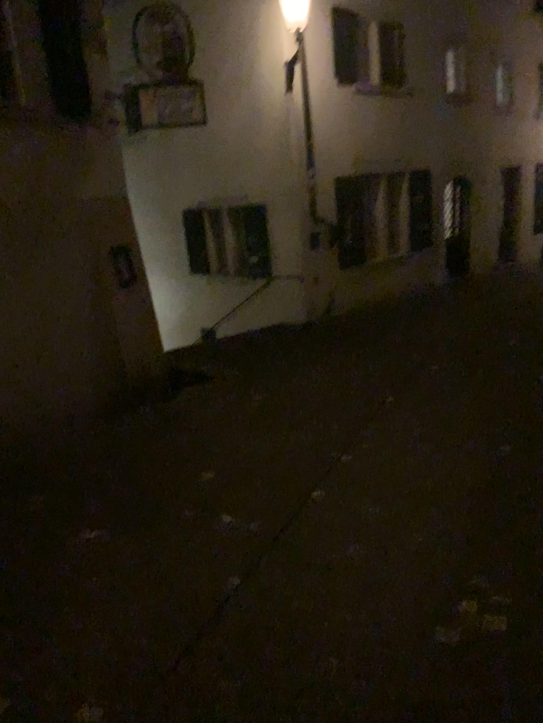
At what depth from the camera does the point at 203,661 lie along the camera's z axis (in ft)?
7.70

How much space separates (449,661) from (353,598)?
1.78 ft

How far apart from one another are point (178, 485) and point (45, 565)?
46.3 inches

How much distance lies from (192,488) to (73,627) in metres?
1.58

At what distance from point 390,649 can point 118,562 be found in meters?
1.49

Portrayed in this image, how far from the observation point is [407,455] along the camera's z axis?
15.0 ft

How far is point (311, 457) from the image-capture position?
4.68 m

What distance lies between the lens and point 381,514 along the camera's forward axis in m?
3.58

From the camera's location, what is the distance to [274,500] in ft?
12.8

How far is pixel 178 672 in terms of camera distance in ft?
7.50

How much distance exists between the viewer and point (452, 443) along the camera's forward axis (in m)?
4.71

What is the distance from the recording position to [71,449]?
16.0 feet

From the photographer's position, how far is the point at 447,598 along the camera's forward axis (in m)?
2.64

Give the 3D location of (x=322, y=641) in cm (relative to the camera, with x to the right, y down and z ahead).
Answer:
(21, 115, 241)

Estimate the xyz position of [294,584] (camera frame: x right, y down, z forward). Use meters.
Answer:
(0.11, 1.10, 2.86)

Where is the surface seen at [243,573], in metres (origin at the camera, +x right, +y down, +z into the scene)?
(-0.13, 1.09, 3.00)

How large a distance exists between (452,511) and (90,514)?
218cm
